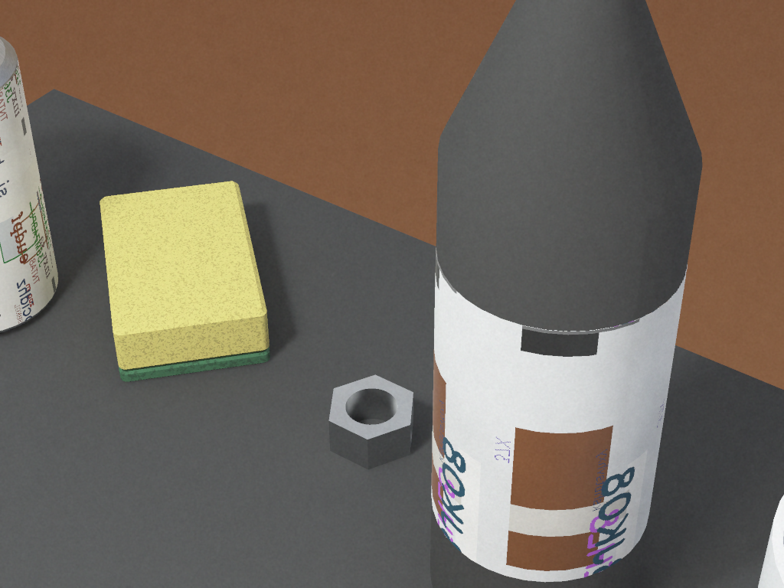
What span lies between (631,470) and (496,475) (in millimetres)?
43

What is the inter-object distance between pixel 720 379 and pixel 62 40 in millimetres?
2101

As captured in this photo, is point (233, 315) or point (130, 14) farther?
point (130, 14)

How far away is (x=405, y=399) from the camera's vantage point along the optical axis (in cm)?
60.2

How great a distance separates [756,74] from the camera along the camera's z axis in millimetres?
2471

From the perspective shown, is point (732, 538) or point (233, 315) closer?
point (732, 538)

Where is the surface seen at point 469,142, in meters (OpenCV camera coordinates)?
(0.022, -0.042, 0.419)

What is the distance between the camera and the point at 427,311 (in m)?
0.670

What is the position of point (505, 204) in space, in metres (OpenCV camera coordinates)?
(0.031, -0.024, 0.412)

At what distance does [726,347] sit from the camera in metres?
1.956

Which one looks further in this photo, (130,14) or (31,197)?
(130,14)

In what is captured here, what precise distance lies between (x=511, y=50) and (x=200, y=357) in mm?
270

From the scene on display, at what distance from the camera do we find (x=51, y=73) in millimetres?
2483

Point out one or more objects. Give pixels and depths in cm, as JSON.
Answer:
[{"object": "sponge", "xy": [183, 282], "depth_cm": 64.1}]

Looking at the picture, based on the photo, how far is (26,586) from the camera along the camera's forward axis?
552 mm

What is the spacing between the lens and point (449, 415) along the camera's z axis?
1.573ft

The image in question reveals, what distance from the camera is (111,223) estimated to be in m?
0.673

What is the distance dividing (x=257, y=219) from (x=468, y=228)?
0.310m
